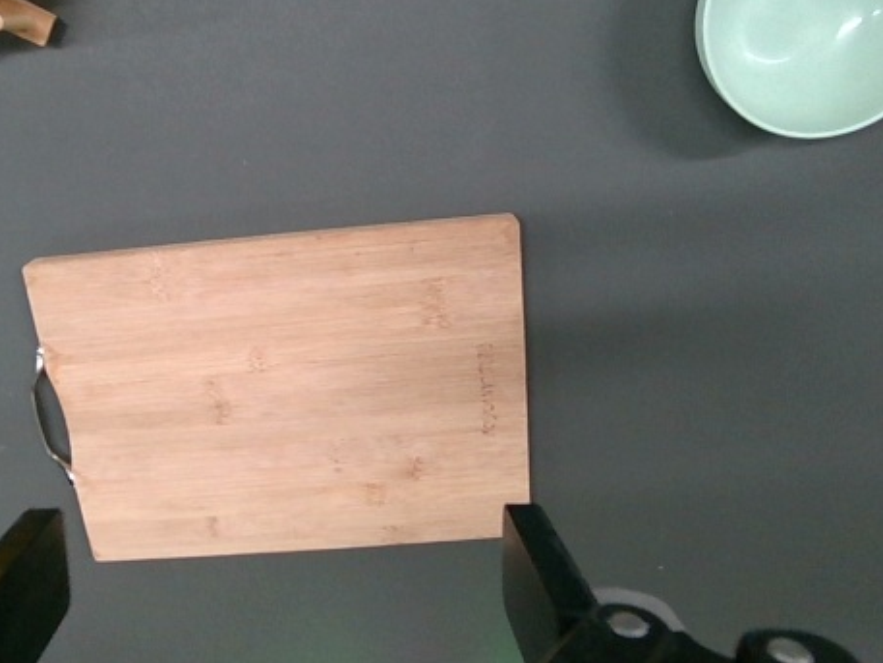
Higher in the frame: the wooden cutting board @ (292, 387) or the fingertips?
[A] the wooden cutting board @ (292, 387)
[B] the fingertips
A

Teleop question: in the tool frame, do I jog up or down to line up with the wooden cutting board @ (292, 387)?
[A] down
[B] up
A

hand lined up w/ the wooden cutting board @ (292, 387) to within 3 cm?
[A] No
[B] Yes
A

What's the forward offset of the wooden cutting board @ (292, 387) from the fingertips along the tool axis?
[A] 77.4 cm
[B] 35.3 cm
B

